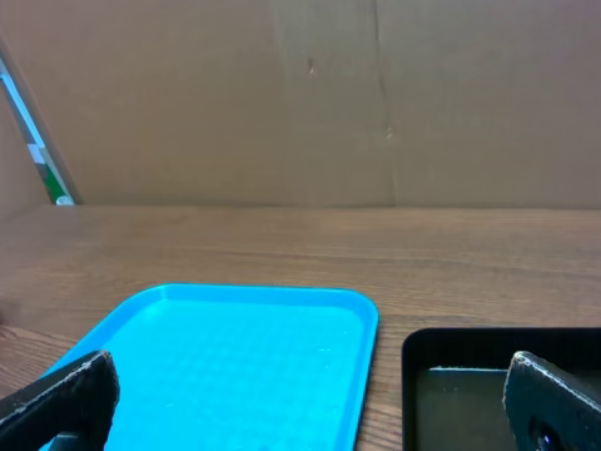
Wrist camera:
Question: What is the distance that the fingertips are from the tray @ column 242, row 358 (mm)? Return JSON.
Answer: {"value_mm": 302}

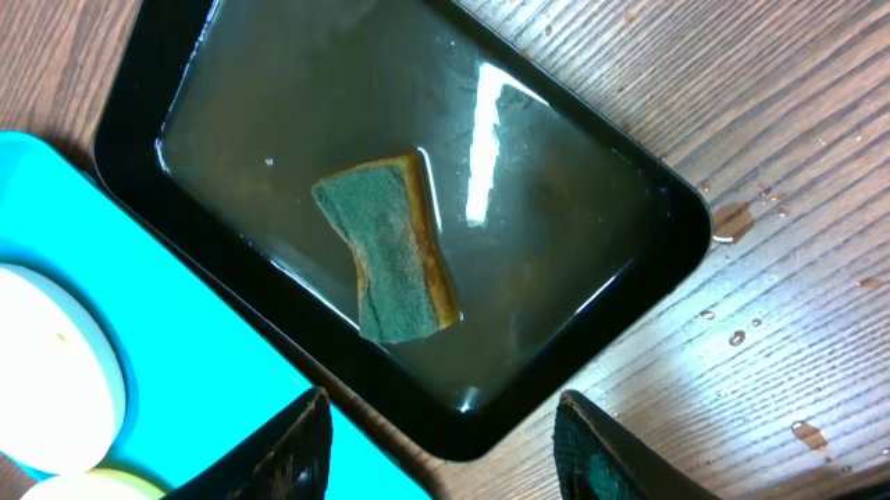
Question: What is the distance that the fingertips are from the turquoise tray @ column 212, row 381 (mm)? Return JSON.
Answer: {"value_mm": 291}

